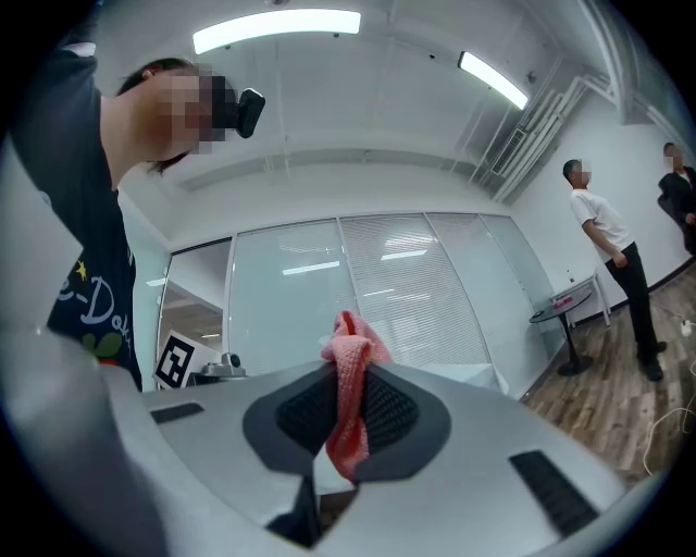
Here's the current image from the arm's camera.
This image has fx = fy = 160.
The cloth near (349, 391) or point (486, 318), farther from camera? point (486, 318)
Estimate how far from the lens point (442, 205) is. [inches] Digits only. 81.5
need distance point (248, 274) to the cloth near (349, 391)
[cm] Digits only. 157.5
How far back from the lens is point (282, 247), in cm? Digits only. 151.9
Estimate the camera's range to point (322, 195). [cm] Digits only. 188.9
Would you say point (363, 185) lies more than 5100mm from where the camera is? No.
